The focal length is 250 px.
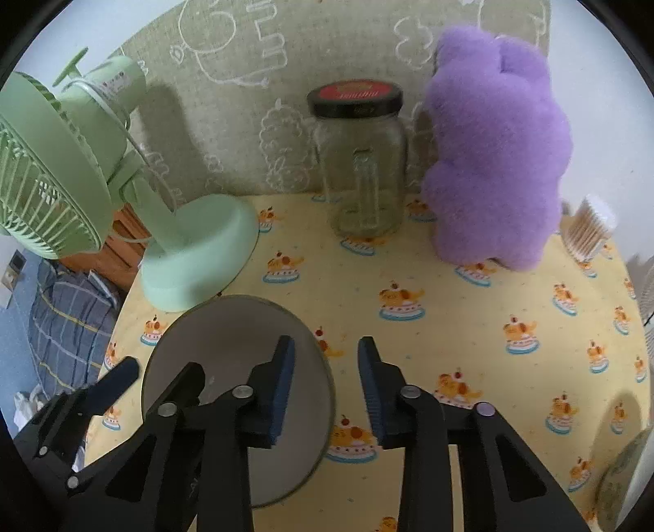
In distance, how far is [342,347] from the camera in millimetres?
193

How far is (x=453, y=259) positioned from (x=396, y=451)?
0.168 meters

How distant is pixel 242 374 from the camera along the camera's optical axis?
15.6 cm

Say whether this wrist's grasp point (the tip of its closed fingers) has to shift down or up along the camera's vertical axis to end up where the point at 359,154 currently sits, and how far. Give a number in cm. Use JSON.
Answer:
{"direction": "up", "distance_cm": 12.5}

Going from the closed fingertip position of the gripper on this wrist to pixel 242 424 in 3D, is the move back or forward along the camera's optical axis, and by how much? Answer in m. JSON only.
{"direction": "back", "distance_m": 0.061}

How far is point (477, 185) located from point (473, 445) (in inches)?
6.81

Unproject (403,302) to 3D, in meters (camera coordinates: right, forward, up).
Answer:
(0.066, 0.205, -0.018)

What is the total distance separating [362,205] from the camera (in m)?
0.201

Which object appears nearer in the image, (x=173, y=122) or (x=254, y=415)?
(x=254, y=415)

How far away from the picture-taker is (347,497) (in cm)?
12.9

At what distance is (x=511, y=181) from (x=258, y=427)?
8.19 inches

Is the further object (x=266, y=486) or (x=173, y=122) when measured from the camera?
(x=173, y=122)

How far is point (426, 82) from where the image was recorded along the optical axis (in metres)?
0.168

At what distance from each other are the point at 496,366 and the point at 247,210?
0.301 metres

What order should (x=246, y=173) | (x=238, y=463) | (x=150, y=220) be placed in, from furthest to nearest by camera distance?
1. (x=246, y=173)
2. (x=150, y=220)
3. (x=238, y=463)

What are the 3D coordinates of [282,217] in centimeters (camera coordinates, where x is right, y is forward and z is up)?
(-5.0, 28.2, 7.3)

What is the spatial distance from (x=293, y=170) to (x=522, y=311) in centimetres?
29.5

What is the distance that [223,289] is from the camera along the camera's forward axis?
24.3 cm

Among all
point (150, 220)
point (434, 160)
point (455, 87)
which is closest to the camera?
point (455, 87)

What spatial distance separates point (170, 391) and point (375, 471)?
14.2 cm

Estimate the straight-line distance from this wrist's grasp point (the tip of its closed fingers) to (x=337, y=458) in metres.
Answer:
0.093

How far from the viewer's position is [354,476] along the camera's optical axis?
0.452 ft

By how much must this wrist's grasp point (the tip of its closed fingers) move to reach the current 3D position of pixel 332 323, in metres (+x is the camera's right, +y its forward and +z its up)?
(0.005, 0.077, 0.002)

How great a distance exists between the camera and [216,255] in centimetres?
24.6

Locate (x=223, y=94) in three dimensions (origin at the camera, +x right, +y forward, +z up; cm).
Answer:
(-11.1, 20.2, 20.3)

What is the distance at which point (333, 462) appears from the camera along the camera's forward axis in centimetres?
14.6
